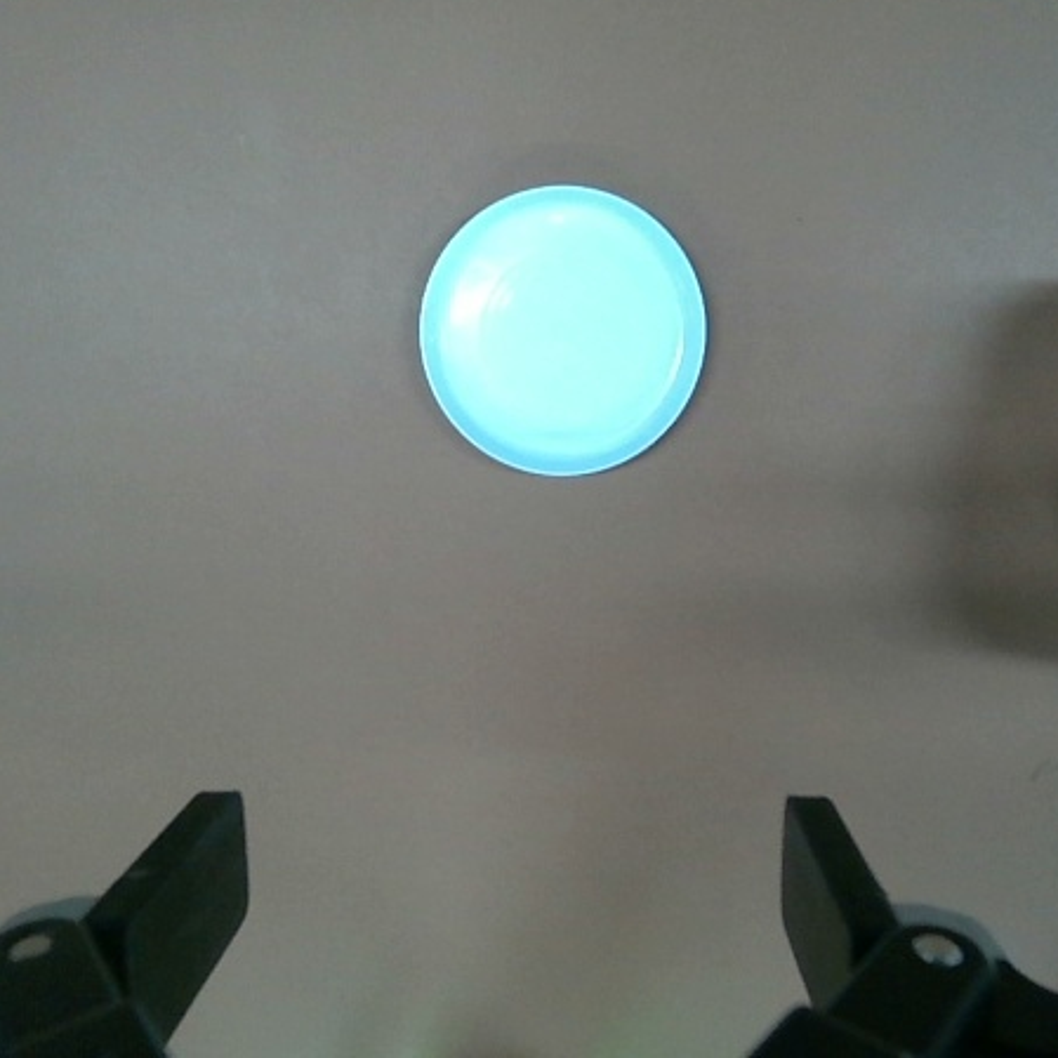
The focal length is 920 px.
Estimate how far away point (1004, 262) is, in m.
0.596
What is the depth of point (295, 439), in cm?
62.7
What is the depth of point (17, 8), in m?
0.590
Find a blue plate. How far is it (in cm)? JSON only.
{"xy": [566, 302], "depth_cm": 60.1}
